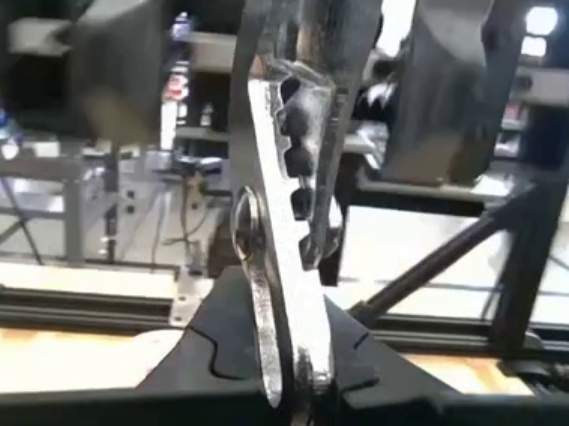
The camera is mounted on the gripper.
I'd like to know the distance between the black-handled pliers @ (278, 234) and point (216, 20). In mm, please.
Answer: 104 millimeters
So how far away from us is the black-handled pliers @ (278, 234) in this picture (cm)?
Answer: 7.5 centimeters
